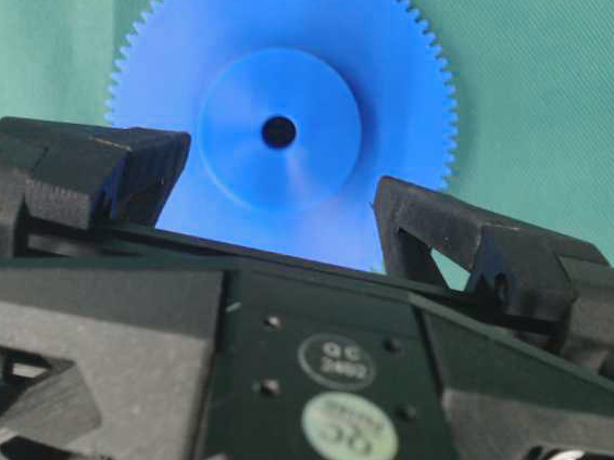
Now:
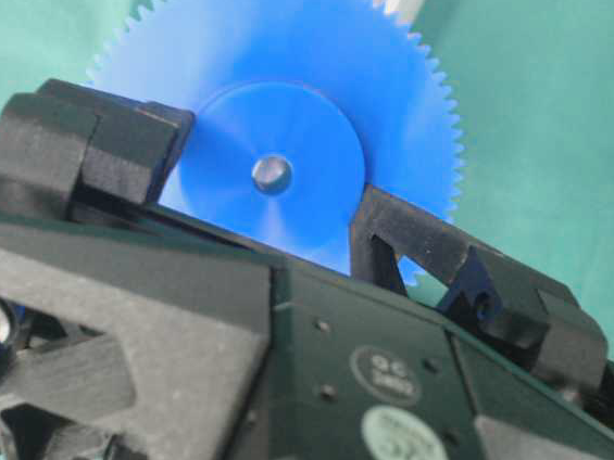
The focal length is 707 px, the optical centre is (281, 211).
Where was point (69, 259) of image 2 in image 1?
moved
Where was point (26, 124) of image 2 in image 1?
moved
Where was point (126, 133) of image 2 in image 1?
moved
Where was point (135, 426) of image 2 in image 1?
moved
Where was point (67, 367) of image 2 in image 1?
moved
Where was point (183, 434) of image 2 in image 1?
moved
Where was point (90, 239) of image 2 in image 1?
moved
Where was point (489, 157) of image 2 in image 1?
out of view
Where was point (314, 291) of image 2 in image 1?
moved
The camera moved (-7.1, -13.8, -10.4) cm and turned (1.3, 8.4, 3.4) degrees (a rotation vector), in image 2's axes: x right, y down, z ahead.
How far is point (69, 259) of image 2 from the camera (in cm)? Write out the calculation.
Match in image 1: it moved, so can't triangulate
Depth ≈ 9.3 cm
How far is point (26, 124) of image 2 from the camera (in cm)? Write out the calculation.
Match in image 1: it moved, so can't triangulate
Depth ≈ 11.6 cm
